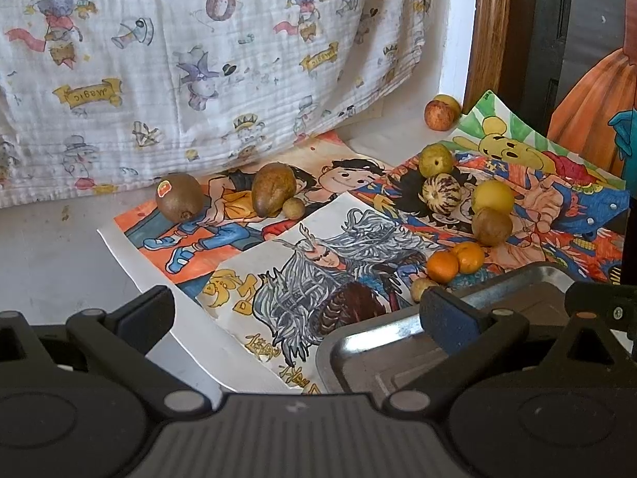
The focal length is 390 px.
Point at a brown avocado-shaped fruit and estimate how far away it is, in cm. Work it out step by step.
Position in the image: (274, 189)
Edge pixels: (253, 209), (290, 167)
Span in the image = √((290 − 253)² + (209 − 167)²) = 56 px
True span ≈ 6.8 cm
Distance = focal length × true span ÷ span in the image = 390 × 6.8 ÷ 56 = 47.4 cm
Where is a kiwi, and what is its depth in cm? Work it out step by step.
Position in the image: (180, 194)
Edge pixels: (168, 175), (190, 221)
Span in the image = √((190 − 168)² + (221 − 175)²) = 51 px
True span ≈ 5.9 cm
Distance = focal length × true span ÷ span in the image = 390 × 5.9 ÷ 51 = 45.1 cm
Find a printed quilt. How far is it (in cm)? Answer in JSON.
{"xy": [138, 9], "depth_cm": 33.4}
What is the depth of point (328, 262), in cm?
39.0
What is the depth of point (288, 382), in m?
0.256
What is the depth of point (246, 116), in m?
0.475
